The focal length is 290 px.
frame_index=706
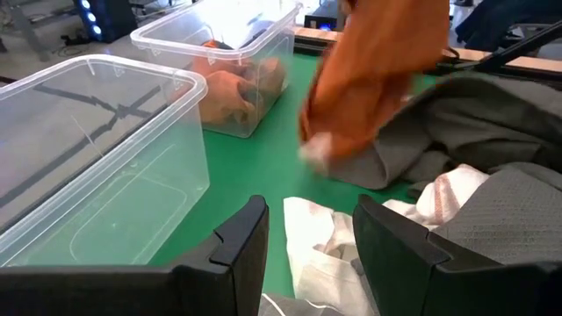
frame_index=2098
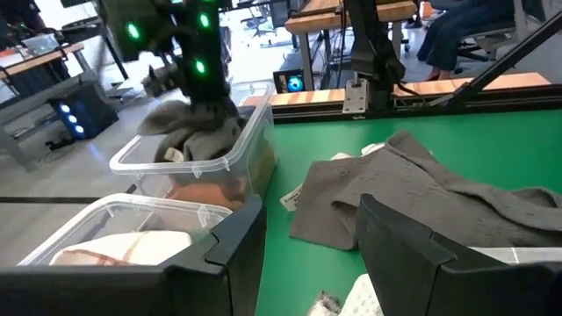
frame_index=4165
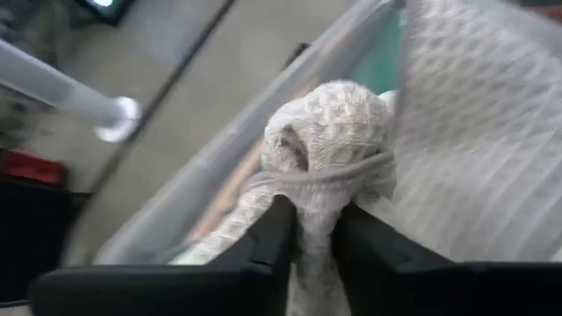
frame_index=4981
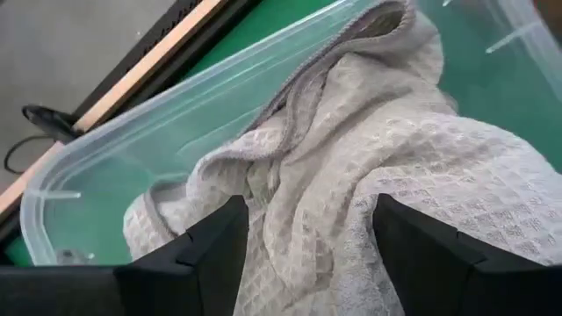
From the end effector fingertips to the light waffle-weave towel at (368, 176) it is 2.9 cm.
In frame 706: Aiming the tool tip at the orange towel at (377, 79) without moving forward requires 9.7 cm to the right and 3.2 cm up.
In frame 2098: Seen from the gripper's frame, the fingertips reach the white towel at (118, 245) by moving 16.9 cm to the left, 11.5 cm down and 13.0 cm forward.
